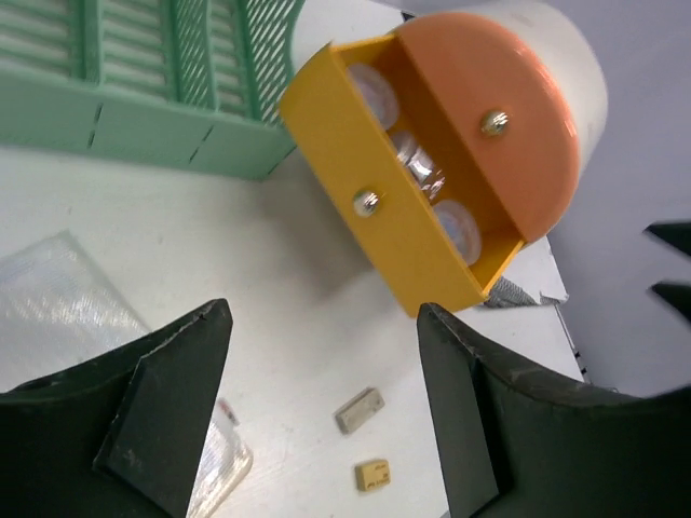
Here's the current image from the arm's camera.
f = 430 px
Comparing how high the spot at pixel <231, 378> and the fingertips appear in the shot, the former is lower.
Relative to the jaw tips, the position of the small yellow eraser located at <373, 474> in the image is lower.
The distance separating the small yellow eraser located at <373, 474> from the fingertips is 318 millimeters.
